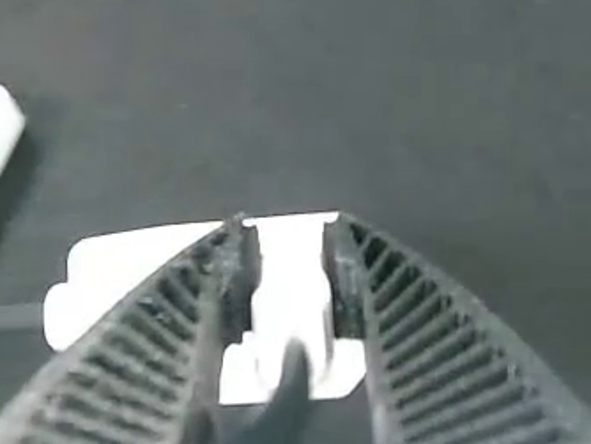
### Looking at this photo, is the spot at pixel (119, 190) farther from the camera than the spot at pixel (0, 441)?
yep

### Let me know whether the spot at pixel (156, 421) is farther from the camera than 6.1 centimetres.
yep

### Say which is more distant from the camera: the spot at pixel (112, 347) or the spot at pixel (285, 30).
the spot at pixel (285, 30)

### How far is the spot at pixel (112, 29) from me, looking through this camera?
approx. 23.5 centimetres

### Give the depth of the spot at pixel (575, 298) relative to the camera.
approx. 21.7 centimetres

